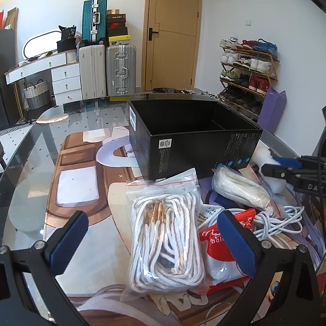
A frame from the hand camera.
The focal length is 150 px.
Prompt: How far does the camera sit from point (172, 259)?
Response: About 9.7 cm.

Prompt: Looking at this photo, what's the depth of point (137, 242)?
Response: About 11.0 cm.

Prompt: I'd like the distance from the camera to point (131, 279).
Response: About 9.0 cm.

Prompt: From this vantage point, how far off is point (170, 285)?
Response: About 8.3 cm.

